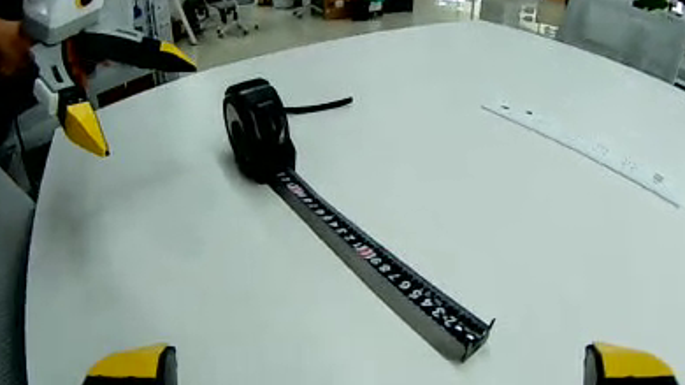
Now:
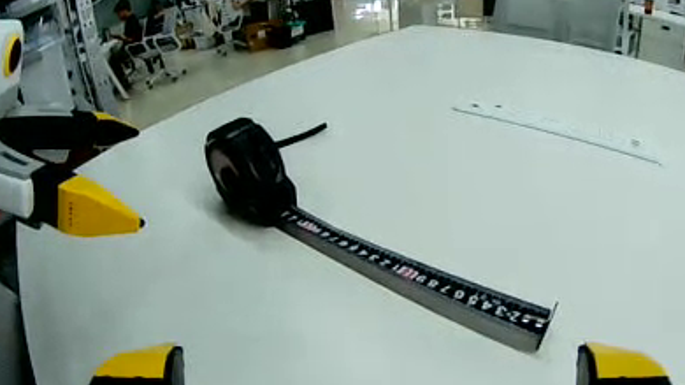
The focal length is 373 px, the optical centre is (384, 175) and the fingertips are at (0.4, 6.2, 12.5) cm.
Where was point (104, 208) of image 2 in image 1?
[85, 133]
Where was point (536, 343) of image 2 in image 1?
[462, 355]
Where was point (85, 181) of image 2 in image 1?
[85, 108]
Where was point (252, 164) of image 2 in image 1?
[256, 122]
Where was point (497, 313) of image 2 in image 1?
[434, 314]
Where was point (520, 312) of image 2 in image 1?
[456, 319]
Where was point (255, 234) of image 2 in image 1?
[249, 188]
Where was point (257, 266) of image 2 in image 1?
[242, 217]
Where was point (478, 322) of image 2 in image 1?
[416, 318]
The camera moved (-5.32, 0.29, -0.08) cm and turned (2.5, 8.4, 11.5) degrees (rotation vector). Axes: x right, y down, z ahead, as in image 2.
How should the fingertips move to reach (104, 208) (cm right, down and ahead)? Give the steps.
Same point in image 1: (85, 133)
Lens distortion: too large to triangulate
Depth by eye ≈ 14.7 cm
Right of the camera ≈ -13.9 cm
Down from the camera ≈ 1.6 cm
From the fingertips = (right, down, depth) − fingertips = (-13.9, 1.6, 14.7) − (0.4, 6.2, 12.5) = (-14.3, -4.6, 2.2) cm
Would closing now pinch that exact spot? no
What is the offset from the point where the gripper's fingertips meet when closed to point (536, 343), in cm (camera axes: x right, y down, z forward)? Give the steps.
Same point in image 1: (462, 355)
Lens distortion: too large to triangulate
Depth by eye ≈ 20.1 cm
Right of the camera ≈ 9.5 cm
Down from the camera ≈ 10.4 cm
From the fingertips = (right, down, depth) − fingertips = (9.5, 10.4, 20.1) − (0.4, 6.2, 12.5) = (9.1, 4.2, 7.6) cm
Would closing now pinch that exact spot? no
